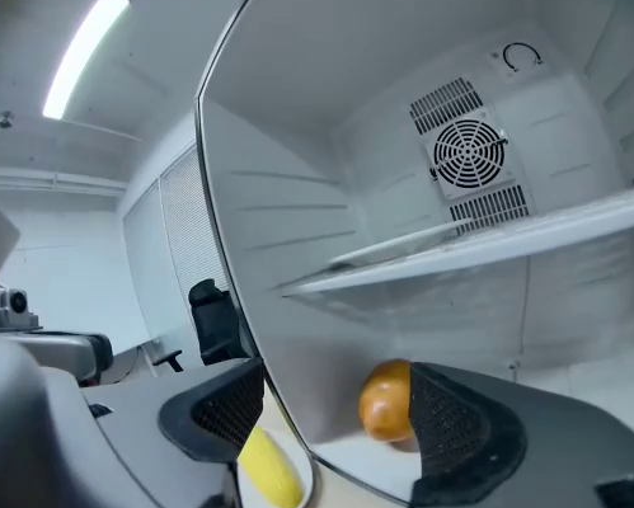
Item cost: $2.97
Prompt: distance from camera to the round fan near (469, 155)? Report lengths in centimetres.
Response: ~16.5cm.

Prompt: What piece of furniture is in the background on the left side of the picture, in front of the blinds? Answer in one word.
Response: Chair

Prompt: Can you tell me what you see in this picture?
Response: My two gripper fingers are in front of an open white compartment with a shelf, a round vent and a shiny orange-brown round item inside, while a yellow item rests on something white outside and an office-like room is visible on the left.

Prompt: From where this photo was taken, how far away is the spot at pixel (371, 344)? Report lengths in centimetres.
Response: ~24.1cm.

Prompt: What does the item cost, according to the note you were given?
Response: It costs $2.97.

Prompt: Who's farther from the camera here, the spot at pixel (464, 274) or the spot at pixel (182, 334)?
Response: The spot at pixel (182, 334).

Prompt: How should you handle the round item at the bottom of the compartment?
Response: Close the fingers gently around its sides so it doesn't roll away or get squashed.

